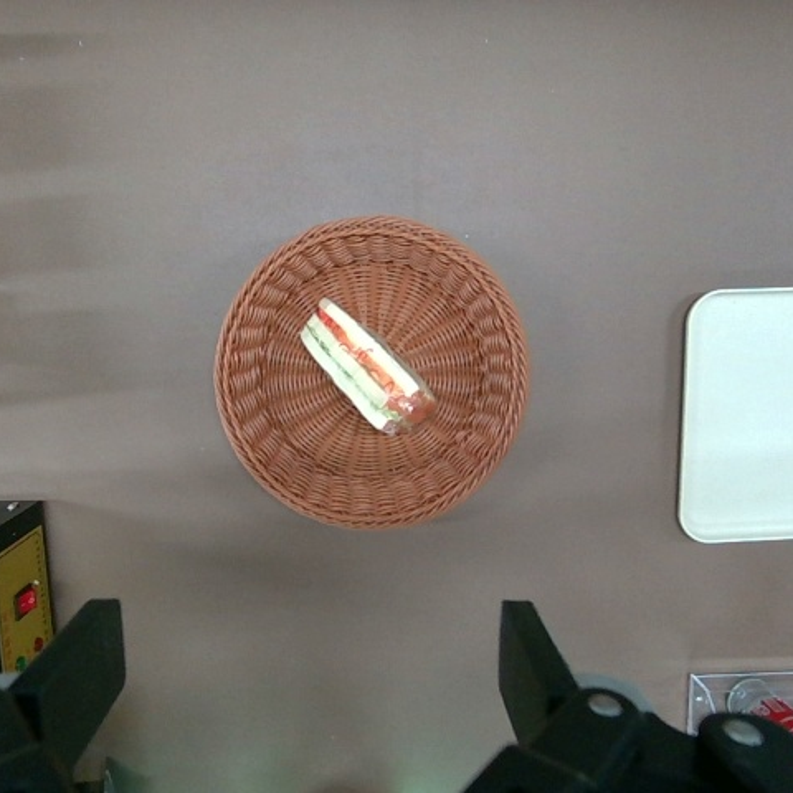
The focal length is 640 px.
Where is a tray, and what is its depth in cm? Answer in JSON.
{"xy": [783, 450], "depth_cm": 64.1}
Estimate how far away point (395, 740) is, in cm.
68.4
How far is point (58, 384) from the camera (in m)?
0.62
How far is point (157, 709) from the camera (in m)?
0.68
